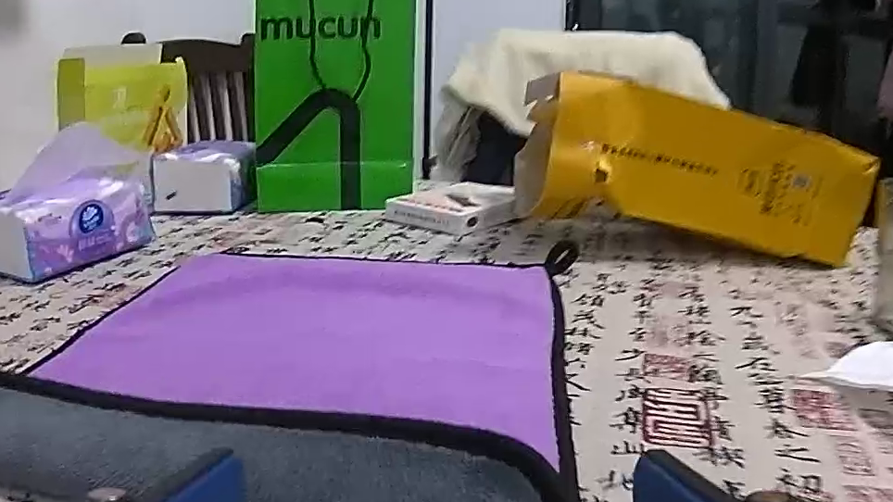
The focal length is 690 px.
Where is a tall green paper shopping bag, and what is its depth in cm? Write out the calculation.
Position in the image: (337, 85)
Edges: (254, 87), (417, 87)
Span in the image = 417 - 254 = 163 px
Physical span ≈ 17.2 cm
Distance = focal length · physical span / span in the image = 690 · 17.2 / 163 = 72.8 cm
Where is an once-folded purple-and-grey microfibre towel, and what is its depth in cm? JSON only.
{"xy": [341, 370], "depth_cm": 34.9}
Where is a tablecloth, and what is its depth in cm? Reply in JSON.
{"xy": [717, 388], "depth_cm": 34.3}
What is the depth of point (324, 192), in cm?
72.4
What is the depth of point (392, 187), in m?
0.73
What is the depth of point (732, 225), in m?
0.56
